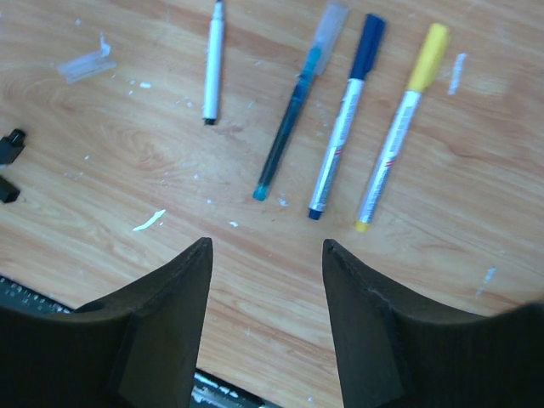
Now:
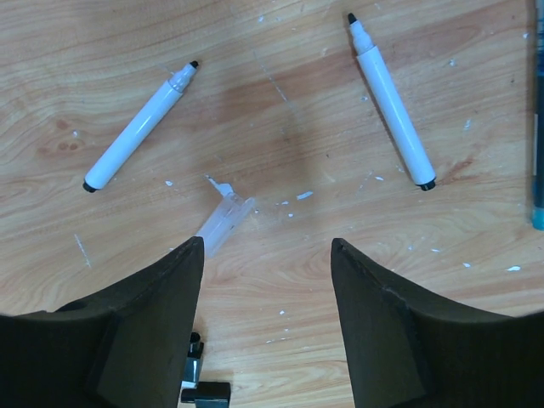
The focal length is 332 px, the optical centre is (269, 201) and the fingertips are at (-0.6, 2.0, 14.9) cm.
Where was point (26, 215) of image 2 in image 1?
out of view
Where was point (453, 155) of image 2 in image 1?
[234, 118]
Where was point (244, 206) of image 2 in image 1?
[108, 63]
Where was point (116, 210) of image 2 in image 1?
[36, 15]
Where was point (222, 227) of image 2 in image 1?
[87, 68]
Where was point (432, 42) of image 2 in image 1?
[253, 44]
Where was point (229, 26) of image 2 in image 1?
out of view
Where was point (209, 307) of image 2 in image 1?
[46, 121]
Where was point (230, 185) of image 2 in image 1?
[110, 48]
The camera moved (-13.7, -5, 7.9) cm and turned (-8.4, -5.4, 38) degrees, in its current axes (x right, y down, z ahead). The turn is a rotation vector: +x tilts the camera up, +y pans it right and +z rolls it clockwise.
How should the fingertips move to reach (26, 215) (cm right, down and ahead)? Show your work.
In image 1: out of view, so can't triangulate
Depth ≈ 18.3 cm
Right of the camera ≈ -13.6 cm
Down from the camera ≈ 0.8 cm
Offset = (right, down, depth) - fingertips = (-13.6, 0.8, 18.3) - (-0.6, 2.0, 14.9) = (-13.0, -1.2, 3.4) cm
If I closed now, would that point be between the fingertips? no
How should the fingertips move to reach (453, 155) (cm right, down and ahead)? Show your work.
In image 1: (234, 118)
Lens distortion: small
Corrected for the turn = (234, 118) rotated by (8.4, 5.4, -38) degrees = (202, 100)
Shift in x = 202 - 453 = -251 px
Pixels from centre = 202 - 269 = -67 px
Depth = (focal length · move right - pixels from centre · move ahead) / shift = (332 · (-13.7) - (-67) · 7.9) / (-251) = (-4548.4 - (-529.3)) / (-251) = -4019.1 / (-251) = 16.0 cm
Right of the camera = (x - centre x) · depth / focal length = (453 - 269) · 16.0 / 332 = 8.9 cm
Down from the camera = (y - centre y) · depth / focal length = (155 - 201) · 16.0 / 332 = -2.2 cm
Offset = (right, down, depth) - fingertips = (8.9, -2.2, 16.0) - (-0.6, 2.0, 14.9) = (9.5, -4.2, 1.1) cm
If I closed now, would that point be between the fingertips? no
